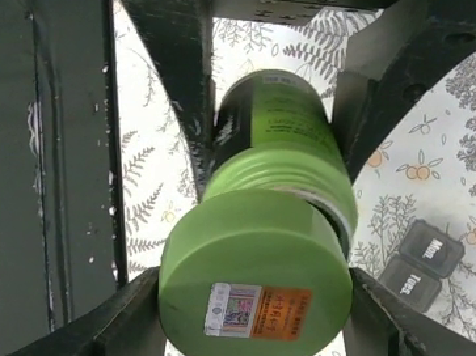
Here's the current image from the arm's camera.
From this vantage point, how far off is the orange label in m? Digits only. Answer: 0.129
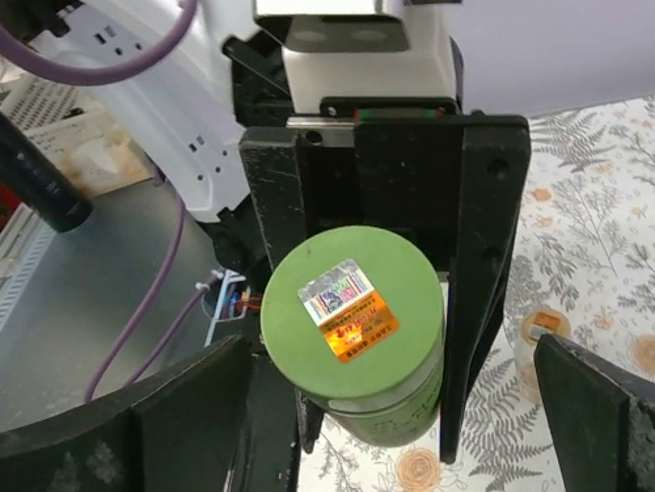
From this vantage point, how far off is the orange label seen at <368, 322> in m? Digits only. Answer: 0.132
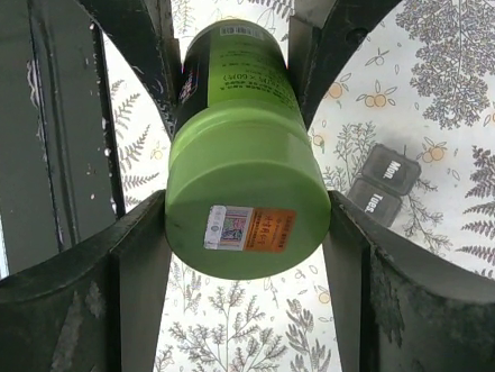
From this vantage point, how far off is the green bottle in m? Digits only. Answer: 0.122
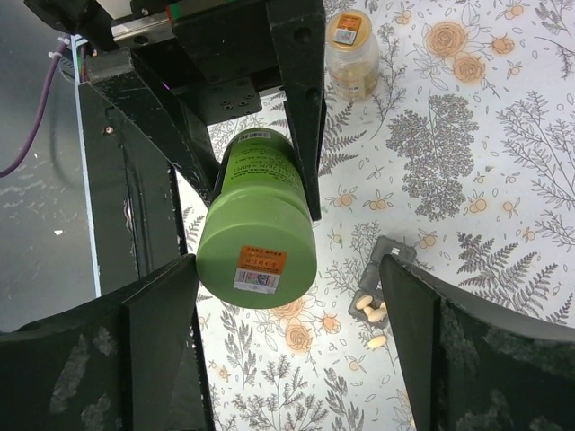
From this vantage point, how far off is the orange label seen at <258, 259> in m? Digits only. Answer: 0.140
